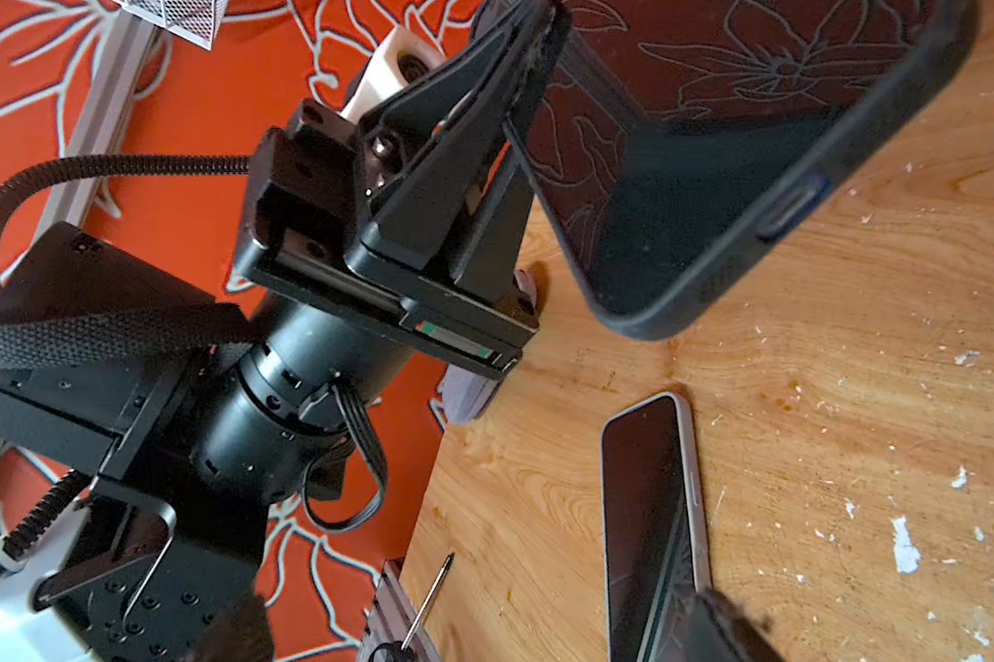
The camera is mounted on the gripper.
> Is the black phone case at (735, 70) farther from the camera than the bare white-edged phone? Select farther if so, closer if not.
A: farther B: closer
B
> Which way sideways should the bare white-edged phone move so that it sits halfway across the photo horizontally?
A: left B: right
A
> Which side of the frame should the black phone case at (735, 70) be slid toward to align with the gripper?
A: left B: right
A
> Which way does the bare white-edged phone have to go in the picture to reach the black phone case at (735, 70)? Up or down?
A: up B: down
A
